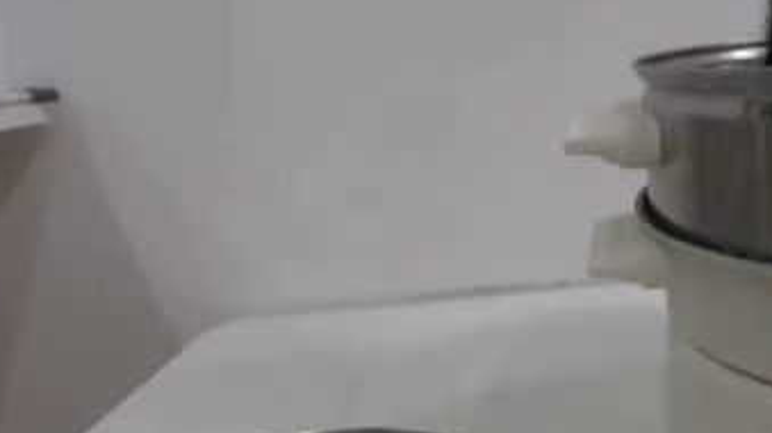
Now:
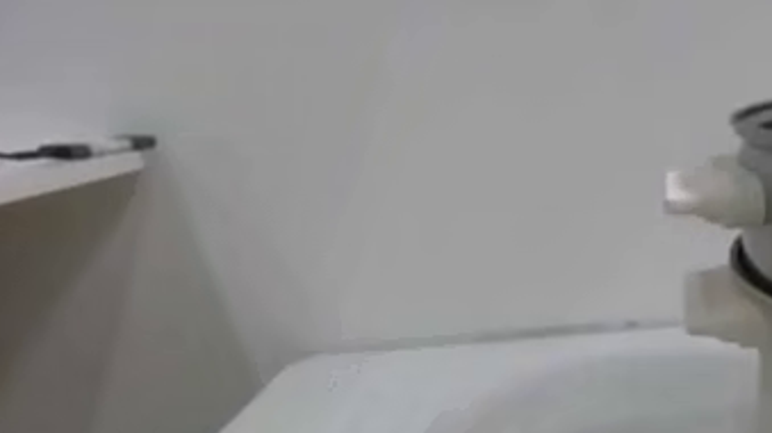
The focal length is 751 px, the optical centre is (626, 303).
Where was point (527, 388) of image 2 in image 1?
[451, 346]
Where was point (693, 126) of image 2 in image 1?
[620, 85]
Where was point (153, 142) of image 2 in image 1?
[56, 96]
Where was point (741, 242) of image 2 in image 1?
[646, 192]
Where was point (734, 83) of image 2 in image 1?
[661, 42]
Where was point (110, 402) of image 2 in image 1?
[14, 368]
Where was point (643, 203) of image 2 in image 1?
[571, 163]
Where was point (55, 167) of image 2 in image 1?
out of view
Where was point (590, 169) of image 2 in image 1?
[517, 128]
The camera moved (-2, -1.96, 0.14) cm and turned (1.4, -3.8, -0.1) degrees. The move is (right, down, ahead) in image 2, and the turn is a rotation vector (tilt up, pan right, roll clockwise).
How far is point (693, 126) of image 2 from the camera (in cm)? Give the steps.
Same point in image 1: (620, 85)
Lens distortion: small
With the camera's turn undone = (620, 85) rotated by (-1.4, 3.8, 0.1) degrees = (670, 104)
Parallax in x = 670 - 693 = -23 px
Pixels from centre = 670 - 626 = 44 px
Depth = (focal length × move right - pixels from centre × move ahead) / parallax = (751 × (-2) - 44 × 0.14) / (-23) = (-1502 - 6.16) / (-23) = -1508.16 / (-23) = 65.6 cm
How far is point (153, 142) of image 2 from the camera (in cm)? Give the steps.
Same point in image 1: (56, 96)
Lens distortion: too large to triangulate
Depth ≈ 67.0 cm
